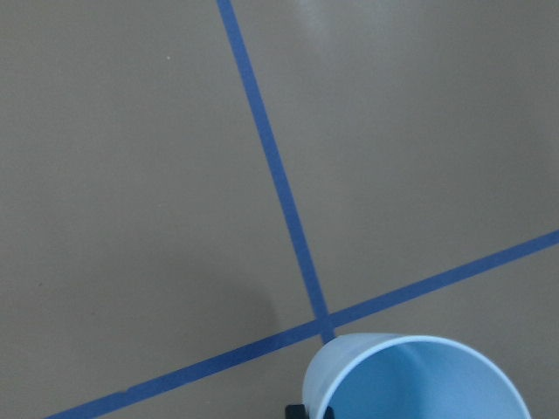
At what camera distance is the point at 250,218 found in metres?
0.281

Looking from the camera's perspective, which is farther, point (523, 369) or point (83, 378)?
point (523, 369)

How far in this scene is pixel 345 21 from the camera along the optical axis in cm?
31.4

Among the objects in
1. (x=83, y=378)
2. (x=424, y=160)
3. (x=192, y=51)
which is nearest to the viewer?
(x=83, y=378)

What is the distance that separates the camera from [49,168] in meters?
0.262

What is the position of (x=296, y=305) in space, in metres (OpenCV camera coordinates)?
(0.012, 0.065, 0.279)

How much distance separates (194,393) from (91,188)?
0.487 ft

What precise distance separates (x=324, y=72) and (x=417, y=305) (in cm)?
18.6

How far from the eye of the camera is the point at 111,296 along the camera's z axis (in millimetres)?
259

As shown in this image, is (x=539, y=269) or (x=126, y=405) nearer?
(x=126, y=405)

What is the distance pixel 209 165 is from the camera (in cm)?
28.1

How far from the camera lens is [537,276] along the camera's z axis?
31.4 cm

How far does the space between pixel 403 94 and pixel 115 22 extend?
216mm

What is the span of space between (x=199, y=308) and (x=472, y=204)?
8.59 inches

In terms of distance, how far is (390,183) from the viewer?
0.303m

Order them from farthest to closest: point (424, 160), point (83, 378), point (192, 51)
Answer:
point (424, 160) > point (192, 51) > point (83, 378)

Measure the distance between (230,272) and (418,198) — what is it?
0.151 m

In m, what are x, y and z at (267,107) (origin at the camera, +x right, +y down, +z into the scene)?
(-0.009, -0.075, 0.294)

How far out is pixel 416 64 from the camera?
32.0 cm

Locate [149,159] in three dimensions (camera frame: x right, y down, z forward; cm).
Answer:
(-8.8, -3.5, 27.4)

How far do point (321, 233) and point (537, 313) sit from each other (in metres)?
0.181

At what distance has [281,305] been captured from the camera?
0.910ft

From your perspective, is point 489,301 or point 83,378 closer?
point 83,378
